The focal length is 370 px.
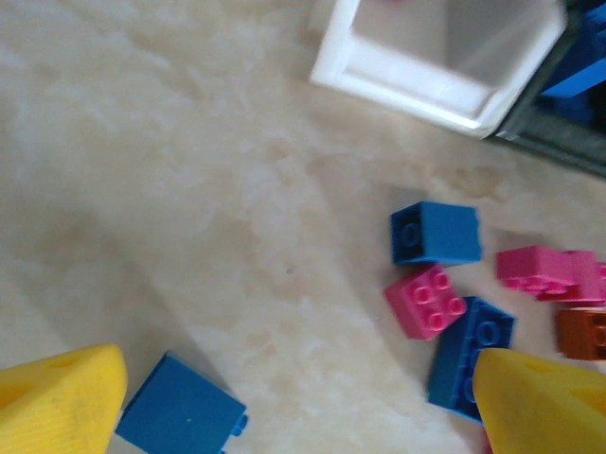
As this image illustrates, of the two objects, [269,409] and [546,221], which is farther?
[546,221]

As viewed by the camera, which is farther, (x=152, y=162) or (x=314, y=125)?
(x=314, y=125)

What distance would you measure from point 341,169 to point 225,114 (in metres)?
0.074

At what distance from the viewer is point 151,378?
143mm

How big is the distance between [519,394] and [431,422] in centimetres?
15.5

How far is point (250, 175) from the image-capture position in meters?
0.205

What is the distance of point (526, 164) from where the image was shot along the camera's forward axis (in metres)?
0.281

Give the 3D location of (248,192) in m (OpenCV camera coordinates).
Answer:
(-0.026, -0.020, 0.203)

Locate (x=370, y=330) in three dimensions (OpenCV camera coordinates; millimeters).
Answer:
(42, 57, 209)

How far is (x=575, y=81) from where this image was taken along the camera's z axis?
0.226 meters

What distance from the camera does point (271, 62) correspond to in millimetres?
225

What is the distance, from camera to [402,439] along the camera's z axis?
202 mm

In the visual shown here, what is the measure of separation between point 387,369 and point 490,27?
0.222 metres

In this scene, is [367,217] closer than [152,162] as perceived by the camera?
No

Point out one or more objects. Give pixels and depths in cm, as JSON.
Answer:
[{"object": "lone blue brick", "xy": [181, 415], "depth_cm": 14.1}, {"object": "worktop", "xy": [143, 169], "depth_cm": 18.7}]

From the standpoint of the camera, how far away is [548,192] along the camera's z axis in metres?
0.282

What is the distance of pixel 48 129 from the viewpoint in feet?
0.579

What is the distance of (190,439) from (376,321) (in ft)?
0.377
